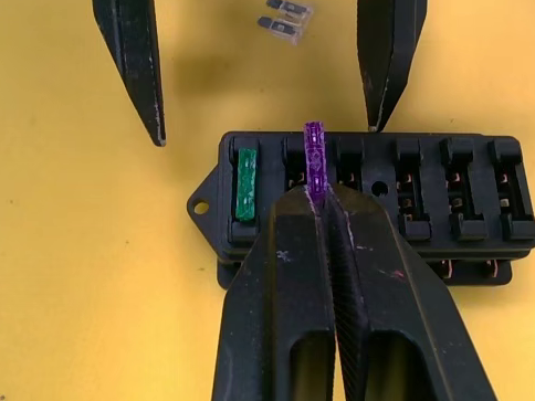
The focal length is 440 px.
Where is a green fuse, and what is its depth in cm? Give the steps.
Pixel: (247, 156)
Edges: (244, 220), (247, 149)
Span in the image = √((247 - 244)² + (220 - 149)²) = 71 px
Real span ≈ 2.1 cm
Distance from the camera = focal length · real span / span in the image = 440 · 2.1 / 71 = 13.0 cm
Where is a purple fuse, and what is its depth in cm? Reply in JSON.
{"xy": [315, 148], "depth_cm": 11.7}
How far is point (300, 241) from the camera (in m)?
0.070
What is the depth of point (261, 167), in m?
0.131
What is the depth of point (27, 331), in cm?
13.1
